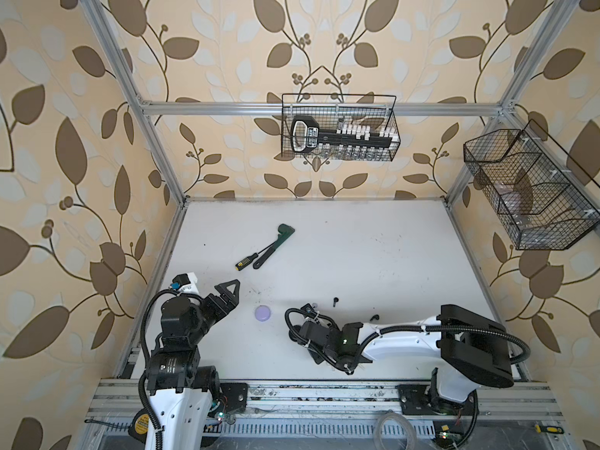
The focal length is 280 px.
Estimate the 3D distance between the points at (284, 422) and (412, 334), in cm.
44.4
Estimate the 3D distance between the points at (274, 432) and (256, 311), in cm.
32.2
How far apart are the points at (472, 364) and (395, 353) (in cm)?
13.5
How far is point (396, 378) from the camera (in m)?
0.79
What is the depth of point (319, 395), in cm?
76.2
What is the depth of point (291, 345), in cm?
84.4
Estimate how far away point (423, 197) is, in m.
1.25
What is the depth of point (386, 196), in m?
1.24
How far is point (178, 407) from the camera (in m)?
0.49
